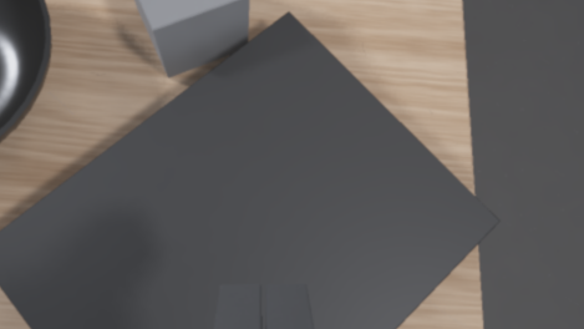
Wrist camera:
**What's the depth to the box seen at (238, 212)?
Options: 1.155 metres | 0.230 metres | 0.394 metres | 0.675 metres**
0.230 metres

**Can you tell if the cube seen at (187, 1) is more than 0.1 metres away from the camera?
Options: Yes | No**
Yes

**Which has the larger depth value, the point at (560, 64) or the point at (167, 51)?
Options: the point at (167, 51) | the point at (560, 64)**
the point at (560, 64)

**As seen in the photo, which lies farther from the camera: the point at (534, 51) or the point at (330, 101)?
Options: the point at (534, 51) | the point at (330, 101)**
the point at (534, 51)

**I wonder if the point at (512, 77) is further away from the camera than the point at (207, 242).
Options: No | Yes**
Yes

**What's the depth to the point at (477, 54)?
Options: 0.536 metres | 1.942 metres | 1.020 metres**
1.020 metres

